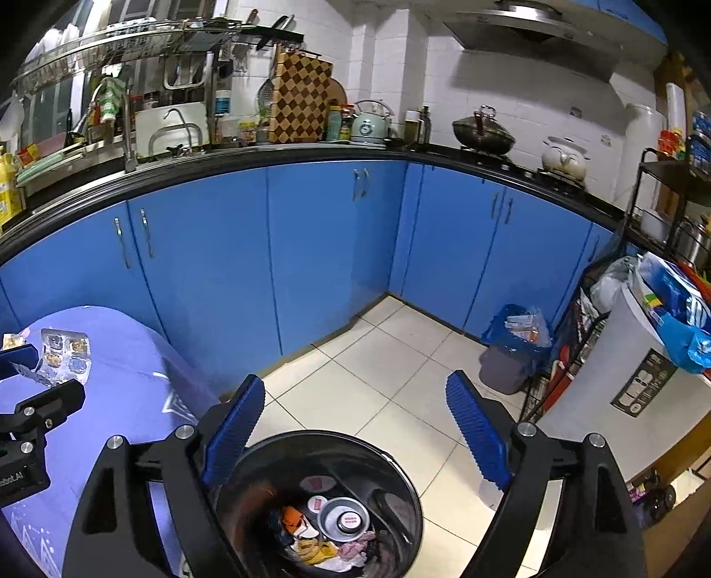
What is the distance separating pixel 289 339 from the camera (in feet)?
3.28

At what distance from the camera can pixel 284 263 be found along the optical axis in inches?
32.41

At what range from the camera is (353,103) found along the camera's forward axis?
125.6 centimetres

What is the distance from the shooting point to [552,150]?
812mm

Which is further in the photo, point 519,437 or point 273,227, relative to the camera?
point 273,227

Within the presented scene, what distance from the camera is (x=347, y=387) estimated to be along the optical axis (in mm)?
981

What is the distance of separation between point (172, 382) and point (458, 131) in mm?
1378

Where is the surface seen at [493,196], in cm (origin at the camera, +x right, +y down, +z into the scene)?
(53.7, -40.7, 90.3)

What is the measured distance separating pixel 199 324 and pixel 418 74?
1715mm

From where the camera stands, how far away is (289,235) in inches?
31.07

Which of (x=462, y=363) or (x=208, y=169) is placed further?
(x=462, y=363)

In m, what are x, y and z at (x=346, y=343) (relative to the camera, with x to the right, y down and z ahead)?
(-0.037, 0.182, 1.177)

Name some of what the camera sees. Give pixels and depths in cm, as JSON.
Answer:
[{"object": "black bin", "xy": [249, 463], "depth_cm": 25.9}]

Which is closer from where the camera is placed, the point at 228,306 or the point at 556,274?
the point at 228,306

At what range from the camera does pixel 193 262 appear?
0.58 meters

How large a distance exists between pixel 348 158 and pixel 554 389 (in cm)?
94.8

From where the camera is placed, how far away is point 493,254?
1.01 meters

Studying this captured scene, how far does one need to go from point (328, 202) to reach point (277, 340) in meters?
0.51
